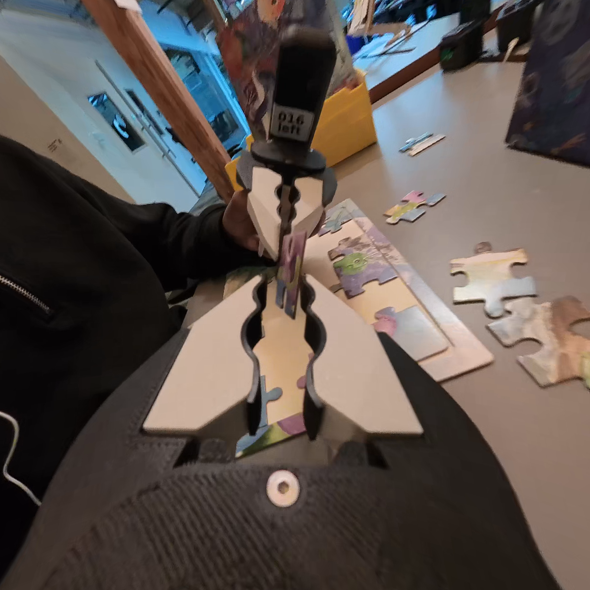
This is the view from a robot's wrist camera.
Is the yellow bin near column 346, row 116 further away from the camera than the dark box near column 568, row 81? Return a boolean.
True
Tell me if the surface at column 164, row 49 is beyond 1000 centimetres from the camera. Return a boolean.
False
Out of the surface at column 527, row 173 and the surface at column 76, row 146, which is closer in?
The surface at column 527, row 173
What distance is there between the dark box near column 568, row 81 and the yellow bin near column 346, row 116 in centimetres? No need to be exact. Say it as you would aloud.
Thirty centimetres
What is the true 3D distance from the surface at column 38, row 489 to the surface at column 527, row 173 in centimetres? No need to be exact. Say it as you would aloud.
Fifty centimetres
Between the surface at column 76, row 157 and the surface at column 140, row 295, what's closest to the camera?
The surface at column 140, row 295
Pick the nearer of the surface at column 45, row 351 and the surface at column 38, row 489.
The surface at column 38, row 489
